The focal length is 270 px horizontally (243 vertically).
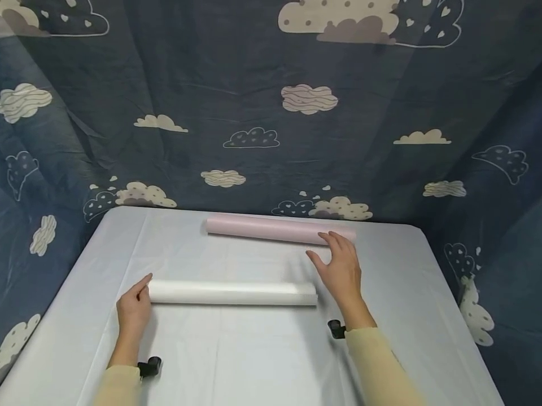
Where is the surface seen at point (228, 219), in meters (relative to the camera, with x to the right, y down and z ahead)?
(-0.125, 0.054, 0.796)

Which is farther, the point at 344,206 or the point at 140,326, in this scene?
the point at 344,206

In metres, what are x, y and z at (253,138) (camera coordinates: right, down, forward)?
(-0.045, -0.173, 0.662)

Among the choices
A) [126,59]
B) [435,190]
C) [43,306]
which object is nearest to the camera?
[126,59]

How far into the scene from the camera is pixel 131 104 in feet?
1.959

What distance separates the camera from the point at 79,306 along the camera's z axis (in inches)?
24.09

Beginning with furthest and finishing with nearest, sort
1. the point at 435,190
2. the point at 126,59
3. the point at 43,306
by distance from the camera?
1. the point at 435,190
2. the point at 43,306
3. the point at 126,59

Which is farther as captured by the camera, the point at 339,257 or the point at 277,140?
the point at 277,140

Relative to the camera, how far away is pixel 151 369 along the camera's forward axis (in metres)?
0.516

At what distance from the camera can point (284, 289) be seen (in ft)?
2.136

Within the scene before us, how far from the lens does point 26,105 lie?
521 mm

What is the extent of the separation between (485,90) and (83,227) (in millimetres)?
1025

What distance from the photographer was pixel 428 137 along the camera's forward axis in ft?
2.178

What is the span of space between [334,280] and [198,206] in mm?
492

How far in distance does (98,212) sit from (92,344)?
430 mm

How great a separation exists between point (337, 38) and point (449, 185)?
54.7cm

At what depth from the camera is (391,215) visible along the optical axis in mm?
880

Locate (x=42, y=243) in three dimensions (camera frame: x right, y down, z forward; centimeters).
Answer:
(-50.7, 10.1, 56.2)

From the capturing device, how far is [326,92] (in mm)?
575

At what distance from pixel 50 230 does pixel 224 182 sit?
0.442 metres

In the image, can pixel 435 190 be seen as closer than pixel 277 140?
No

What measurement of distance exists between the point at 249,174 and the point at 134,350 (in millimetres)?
518

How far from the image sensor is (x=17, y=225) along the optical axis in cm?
49.0
